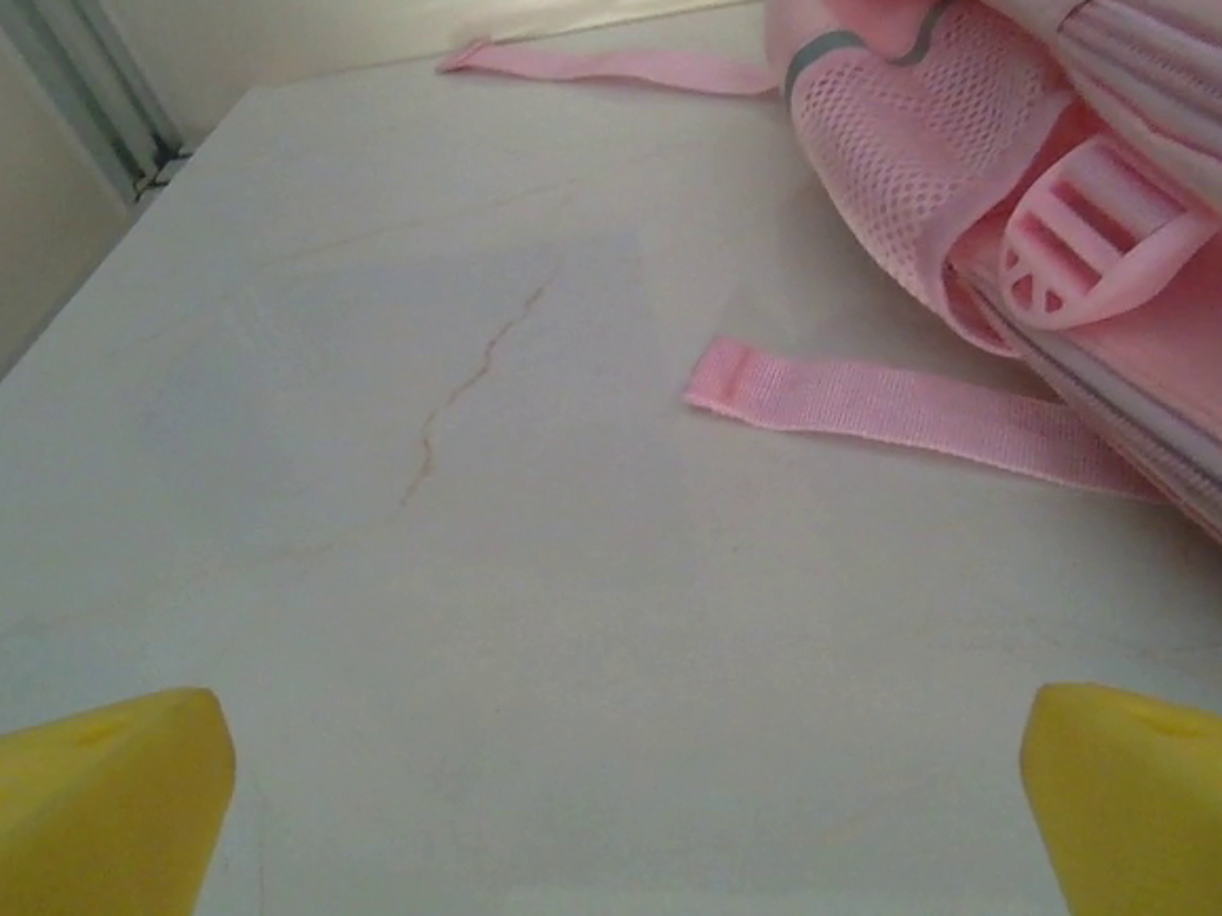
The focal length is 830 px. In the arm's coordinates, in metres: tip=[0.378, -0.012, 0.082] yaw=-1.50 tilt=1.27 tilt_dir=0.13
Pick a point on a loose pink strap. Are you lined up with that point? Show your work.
Loose pink strap: pixel (883, 414)
Going straight down, the gripper lands at: (692, 913)
Error right in the picture ≈ 0.055 m
Error up in the picture ≈ 0.107 m
Picture right, in the arm's axes = (cos(yaw), sin(yaw)) = (cos(-1.50), sin(-1.50)) = (0.071, -0.997)
Picture up, in the arm's axes = (-sin(yaw), cos(yaw)) = (0.997, 0.071)
Move = error right × picture right + error up × picture up = 0.055 × (0.071, -0.997) + 0.107 × (0.997, 0.071) = (0.111, -0.047) m
Target = tip + move = (0.378, -0.012) + (0.111, -0.047) = (0.489, -0.059) m
Distance to move = √(0.111² + (-0.047)²) = 0.121 m
Lined up (within 0.02 m)? 0.121 ≥ 0.02, so no
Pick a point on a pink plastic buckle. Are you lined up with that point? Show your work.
Pink plastic buckle: pixel (1094, 254)
Going straight down, the gripper lands at: (692, 913)
Error right in the picture ≈ 0.089 m
Error up in the picture ≈ 0.090 m
Picture right, in the arm's axes = (cos(yaw), sin(yaw)) = (cos(-1.50), sin(-1.50)) = (0.071, -0.997)
Picture up, in the arm's axes = (-sin(yaw), cos(yaw)) = (0.997, 0.071)
Move = error right × picture right + error up × picture up = 0.089 × (0.071, -0.997) + 0.090 × (0.997, 0.071) = (0.096, -0.082) m
Target = tip + move = (0.378, -0.012) + (0.096, -0.082) = (0.474, -0.094) m
Distance to move = √(0.096² + (-0.082)²) = 0.126 m
Lined up (within 0.02 m)? 0.126 ≥ 0.02, so no
